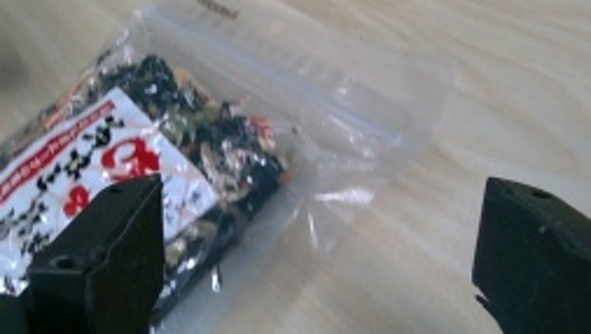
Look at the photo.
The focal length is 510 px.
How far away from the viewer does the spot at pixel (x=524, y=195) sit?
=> About 90 millimeters
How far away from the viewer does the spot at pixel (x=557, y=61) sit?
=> About 188 millimeters
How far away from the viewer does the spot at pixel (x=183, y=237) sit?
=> About 180 millimeters
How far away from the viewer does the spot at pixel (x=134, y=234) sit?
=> About 80 millimeters
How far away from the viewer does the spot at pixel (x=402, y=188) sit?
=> About 180 millimeters
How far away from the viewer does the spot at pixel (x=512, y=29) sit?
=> About 202 millimeters
